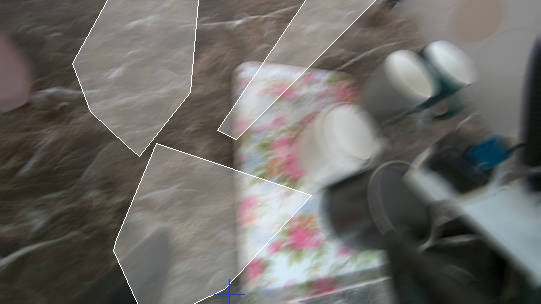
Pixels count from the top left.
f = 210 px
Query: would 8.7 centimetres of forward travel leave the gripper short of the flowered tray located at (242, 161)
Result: Yes
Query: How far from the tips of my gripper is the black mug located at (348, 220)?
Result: 17.6 centimetres
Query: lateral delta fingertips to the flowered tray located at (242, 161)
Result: Left: 4.2 centimetres
